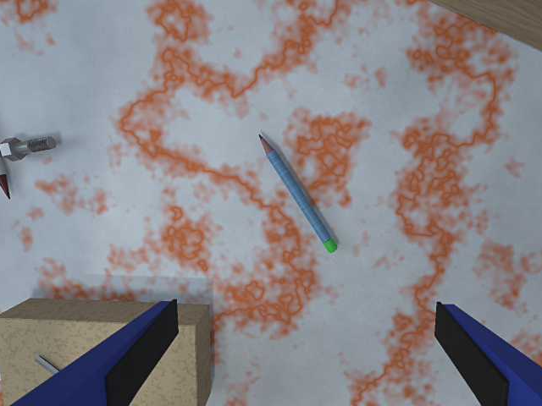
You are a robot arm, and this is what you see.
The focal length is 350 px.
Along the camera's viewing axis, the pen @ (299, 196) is 11 inches out.
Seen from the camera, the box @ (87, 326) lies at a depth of 11 inches.
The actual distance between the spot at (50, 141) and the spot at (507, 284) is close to 15 inches.
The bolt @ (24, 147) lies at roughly 11 inches from the camera.
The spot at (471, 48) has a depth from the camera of 10 inches.
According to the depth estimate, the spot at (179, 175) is 12 inches from the camera.
